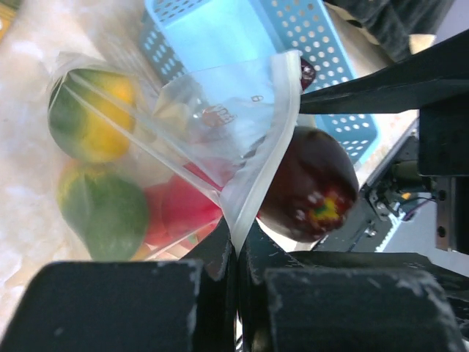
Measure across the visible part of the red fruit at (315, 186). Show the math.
Physical size ~ 6.2 cm
Opposite edges: (293, 238), (335, 141)
Apparent size = sqrt((335 - 293)**2 + (238 - 141)**2) = 106 px
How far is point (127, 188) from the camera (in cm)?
30.2
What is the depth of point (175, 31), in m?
0.34
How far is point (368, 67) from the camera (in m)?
0.53
